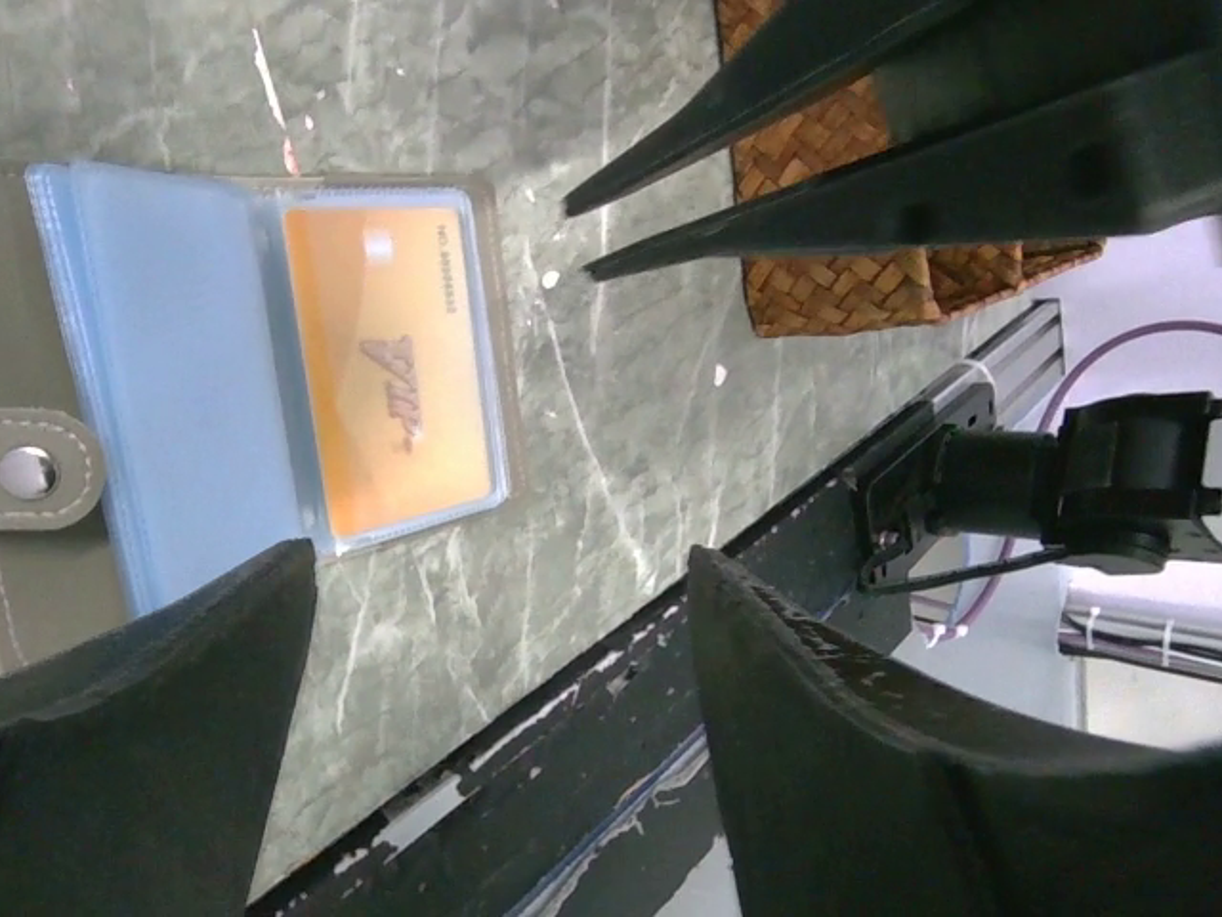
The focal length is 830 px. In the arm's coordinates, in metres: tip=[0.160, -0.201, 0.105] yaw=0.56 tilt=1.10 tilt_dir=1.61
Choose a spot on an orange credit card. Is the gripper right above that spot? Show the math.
Orange credit card: at (375, 256)
Where the gripper would land: (285, 529)
Error right in the picture ~ 0.025 m
Error up in the picture ~ 0.073 m
Picture right, in the arm's axes = (cos(yaw), sin(yaw)) = (cos(0.56), sin(0.56)) = (0.847, 0.531)
Picture up, in the arm's axes = (-sin(yaw), cos(yaw)) = (-0.531, 0.847)
Move = error right * picture right + error up * picture up = 0.025 * (0.847, 0.531) + 0.073 * (-0.531, 0.847) = (-0.018, 0.075) m
New position = tip + move = (0.160, -0.201) + (-0.018, 0.075) = (0.142, -0.126) m
Distance to move = sqrt((-0.018)**2 + 0.075**2) = 0.077 m
Lined up (within 0.02 m)? 0.077 >= 0.02, so no
